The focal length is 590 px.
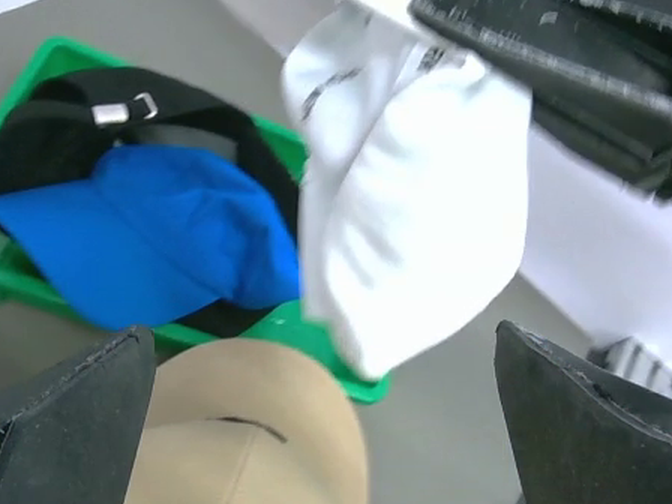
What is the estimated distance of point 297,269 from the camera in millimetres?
468

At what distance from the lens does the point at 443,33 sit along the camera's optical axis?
0.543 feet

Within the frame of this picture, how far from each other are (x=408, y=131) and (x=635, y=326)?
645 mm

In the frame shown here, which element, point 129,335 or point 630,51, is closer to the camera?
point 129,335

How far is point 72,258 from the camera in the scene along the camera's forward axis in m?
0.405

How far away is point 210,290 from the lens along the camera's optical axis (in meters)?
0.458

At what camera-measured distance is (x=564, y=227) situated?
691 mm

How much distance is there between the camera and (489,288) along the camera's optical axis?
215 millimetres

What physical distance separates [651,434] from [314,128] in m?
0.160

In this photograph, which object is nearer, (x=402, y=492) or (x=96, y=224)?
(x=96, y=224)

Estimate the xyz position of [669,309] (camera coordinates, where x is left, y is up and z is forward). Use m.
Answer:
(-0.382, -0.066, 0.676)

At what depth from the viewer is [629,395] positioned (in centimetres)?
9.6

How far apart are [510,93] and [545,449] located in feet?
0.326

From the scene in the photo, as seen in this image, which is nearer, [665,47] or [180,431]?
[665,47]

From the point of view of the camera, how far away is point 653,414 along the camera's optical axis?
0.287ft

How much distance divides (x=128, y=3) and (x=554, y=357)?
0.689 metres

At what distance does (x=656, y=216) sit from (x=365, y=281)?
52.0cm

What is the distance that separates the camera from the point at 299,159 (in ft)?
2.069

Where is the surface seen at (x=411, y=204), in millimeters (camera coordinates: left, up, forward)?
(-24, 15, 192)

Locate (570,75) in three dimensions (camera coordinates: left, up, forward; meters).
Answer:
(-0.060, 0.045, 0.153)

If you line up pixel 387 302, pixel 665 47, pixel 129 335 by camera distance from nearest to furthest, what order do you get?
pixel 129 335 → pixel 665 47 → pixel 387 302

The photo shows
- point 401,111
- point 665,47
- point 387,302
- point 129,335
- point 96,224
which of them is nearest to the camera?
point 129,335

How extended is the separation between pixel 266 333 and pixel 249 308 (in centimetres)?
4.9
